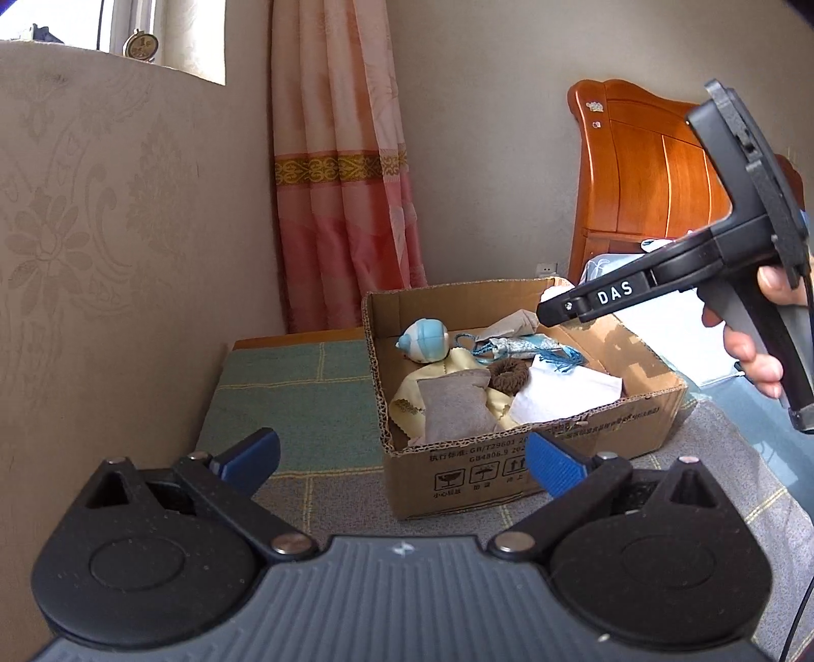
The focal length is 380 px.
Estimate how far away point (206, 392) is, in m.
0.388
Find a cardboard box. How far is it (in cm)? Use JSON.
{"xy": [500, 457], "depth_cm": 23.3}
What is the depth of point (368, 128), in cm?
72.1
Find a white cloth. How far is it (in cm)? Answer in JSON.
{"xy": [560, 392], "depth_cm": 33.2}
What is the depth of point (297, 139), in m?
0.694
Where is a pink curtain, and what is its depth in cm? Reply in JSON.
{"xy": [346, 178], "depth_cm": 74.4}
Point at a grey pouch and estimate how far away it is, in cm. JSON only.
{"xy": [456, 408], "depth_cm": 30.4}
